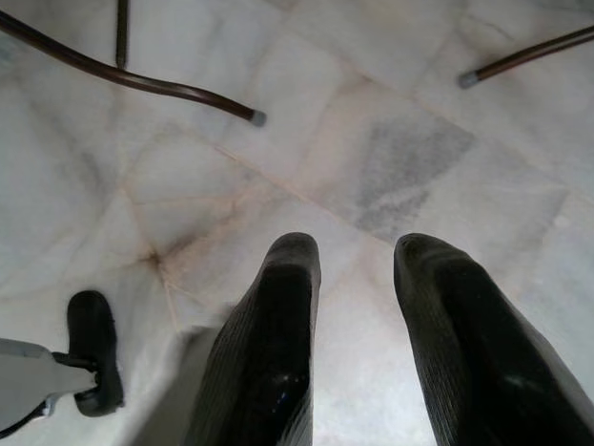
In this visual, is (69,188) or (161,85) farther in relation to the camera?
(69,188)

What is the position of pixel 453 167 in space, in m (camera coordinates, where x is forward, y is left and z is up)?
(0.685, -0.280, 0.099)

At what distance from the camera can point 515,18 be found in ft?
2.547

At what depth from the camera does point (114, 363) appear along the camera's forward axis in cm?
60.8

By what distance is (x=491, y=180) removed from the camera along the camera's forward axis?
2.233 feet

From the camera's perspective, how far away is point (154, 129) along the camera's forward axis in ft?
2.305

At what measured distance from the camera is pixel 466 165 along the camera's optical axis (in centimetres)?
68.5

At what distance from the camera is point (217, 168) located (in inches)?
27.13

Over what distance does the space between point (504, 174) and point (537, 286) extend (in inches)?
7.86

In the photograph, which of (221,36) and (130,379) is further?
(221,36)

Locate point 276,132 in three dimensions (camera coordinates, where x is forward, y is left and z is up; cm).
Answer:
(69.9, 3.5, 16.4)

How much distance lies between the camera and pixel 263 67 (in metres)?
0.721

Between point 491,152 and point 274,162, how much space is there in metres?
0.393

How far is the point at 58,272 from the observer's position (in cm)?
66.5

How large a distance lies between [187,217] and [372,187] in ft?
1.081

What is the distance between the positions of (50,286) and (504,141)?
0.842m

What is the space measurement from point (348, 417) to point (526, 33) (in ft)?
2.646

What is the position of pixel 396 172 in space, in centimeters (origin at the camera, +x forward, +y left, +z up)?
(68.4, -17.7, 9.0)

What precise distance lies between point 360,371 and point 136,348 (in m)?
0.374

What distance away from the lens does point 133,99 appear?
71.5 centimetres

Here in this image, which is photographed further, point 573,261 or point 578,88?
point 578,88
